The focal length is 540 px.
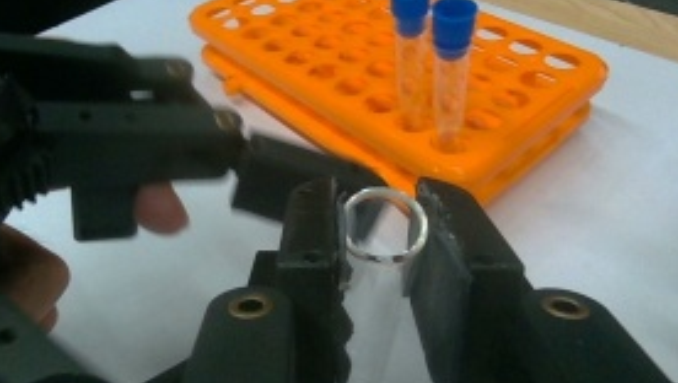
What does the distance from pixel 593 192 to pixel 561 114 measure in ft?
0.157

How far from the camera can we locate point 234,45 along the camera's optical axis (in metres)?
0.330

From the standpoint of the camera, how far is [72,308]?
0.258 meters

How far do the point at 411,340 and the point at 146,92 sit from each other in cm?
15.0

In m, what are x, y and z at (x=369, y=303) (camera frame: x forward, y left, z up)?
(0.090, -0.005, -0.019)

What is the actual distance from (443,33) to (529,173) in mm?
129

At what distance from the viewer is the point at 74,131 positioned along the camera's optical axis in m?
0.121

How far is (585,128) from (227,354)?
0.303m

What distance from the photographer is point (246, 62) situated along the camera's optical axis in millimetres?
326

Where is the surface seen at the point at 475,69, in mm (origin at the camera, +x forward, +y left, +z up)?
(285, -72, 64)

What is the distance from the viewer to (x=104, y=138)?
123mm

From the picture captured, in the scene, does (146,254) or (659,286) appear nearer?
(659,286)

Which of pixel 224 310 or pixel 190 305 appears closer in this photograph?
pixel 224 310

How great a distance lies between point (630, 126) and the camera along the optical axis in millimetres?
313

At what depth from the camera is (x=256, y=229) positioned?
0.928ft

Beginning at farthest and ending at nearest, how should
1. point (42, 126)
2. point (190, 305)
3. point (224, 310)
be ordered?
point (190, 305) > point (42, 126) > point (224, 310)

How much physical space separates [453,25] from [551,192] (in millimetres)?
130

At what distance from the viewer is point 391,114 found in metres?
0.263

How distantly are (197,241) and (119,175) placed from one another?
157 millimetres

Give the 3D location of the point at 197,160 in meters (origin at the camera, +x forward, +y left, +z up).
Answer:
(0.131, 0.035, 0.008)

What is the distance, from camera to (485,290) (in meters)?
0.073

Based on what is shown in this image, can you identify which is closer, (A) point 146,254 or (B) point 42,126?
(B) point 42,126

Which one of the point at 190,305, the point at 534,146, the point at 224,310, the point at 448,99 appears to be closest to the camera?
the point at 224,310
